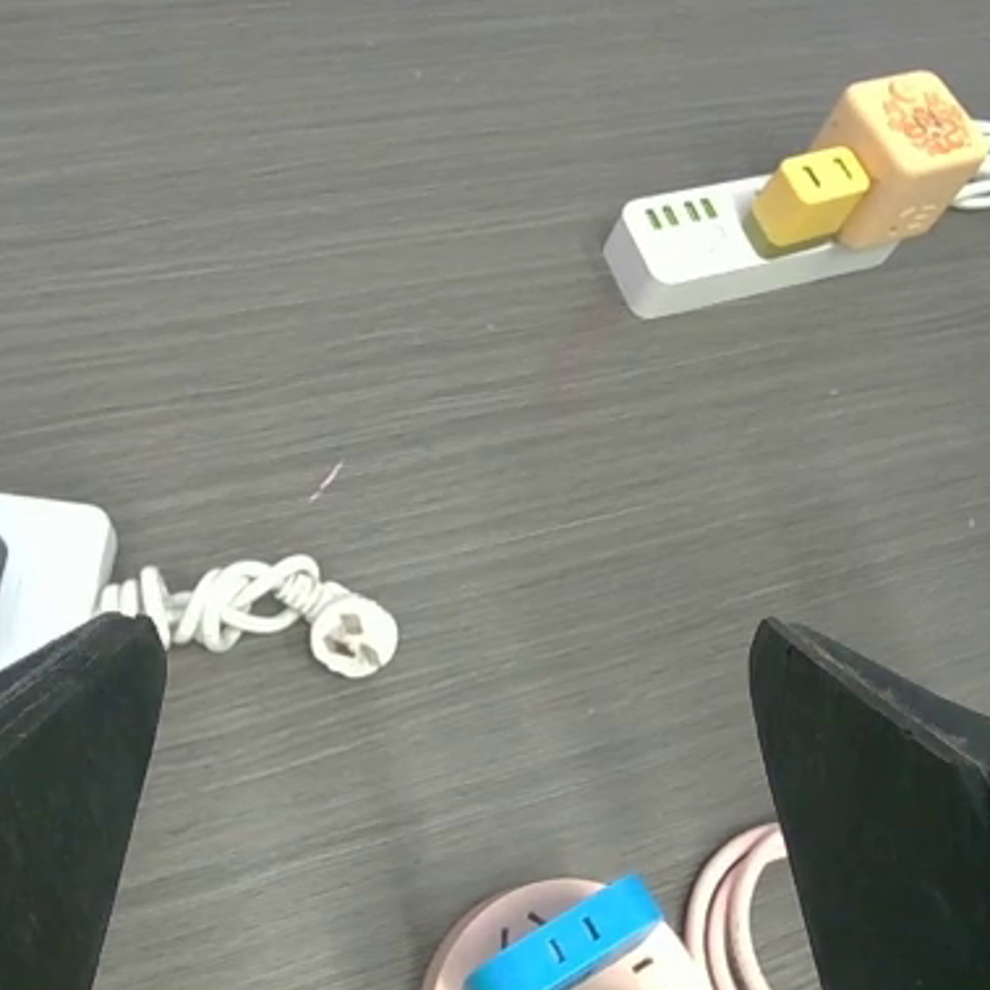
From the wrist camera's view, if the gripper slides right, is it moving away from or toward the orange cube adapter?
(A) toward
(B) away from
Answer: (A) toward
From the camera's view, if a tape measure were pulled out from the gripper to reach the yellow plug, which way would it extend, left or right?
(A) left
(B) right
Answer: (B) right
Suppose two grippers wait at opposite side edges of the image. Which one, left or right, has the shorter reach to the orange cube adapter?
(A) left
(B) right
Answer: (B) right
If a crop mistakenly cut the yellow plug out of the photo, which half was kept, left or right?
(A) left
(B) right
Answer: (A) left
